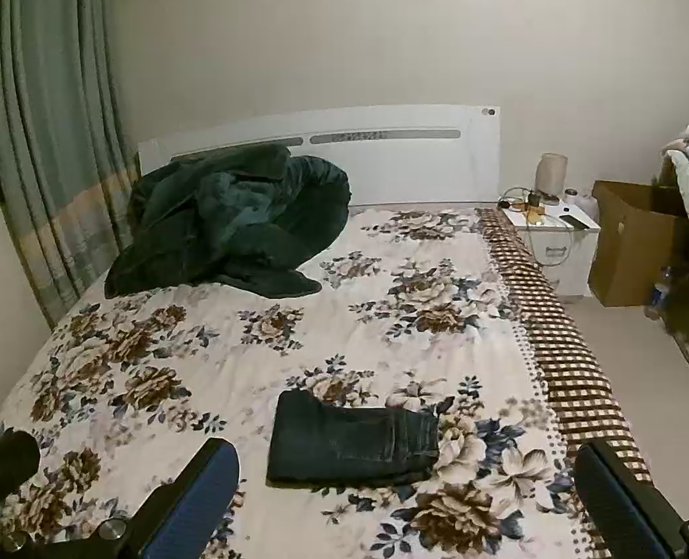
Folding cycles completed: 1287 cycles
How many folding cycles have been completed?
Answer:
A total of 1287 folding cycles have been completed.
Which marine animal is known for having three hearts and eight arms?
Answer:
The octopus
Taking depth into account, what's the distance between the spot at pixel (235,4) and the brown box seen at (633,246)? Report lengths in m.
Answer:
2.4 m
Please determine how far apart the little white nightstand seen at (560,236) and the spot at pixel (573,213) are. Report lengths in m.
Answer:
0.2 m
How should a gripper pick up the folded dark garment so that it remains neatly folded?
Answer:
Grasp all of its layers together firmly and lift it slowly while keeping it level.
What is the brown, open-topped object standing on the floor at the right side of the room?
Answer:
A cardboard box
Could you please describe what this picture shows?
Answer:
The picture shows a bedroom in which a bed with a floral cover holds a folded dark garment and a heap of dark green fabric, with a white nightstand and other items to the right.
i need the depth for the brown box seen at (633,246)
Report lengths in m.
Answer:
1.7 m
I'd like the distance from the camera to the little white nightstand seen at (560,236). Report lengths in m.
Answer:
1.8 m
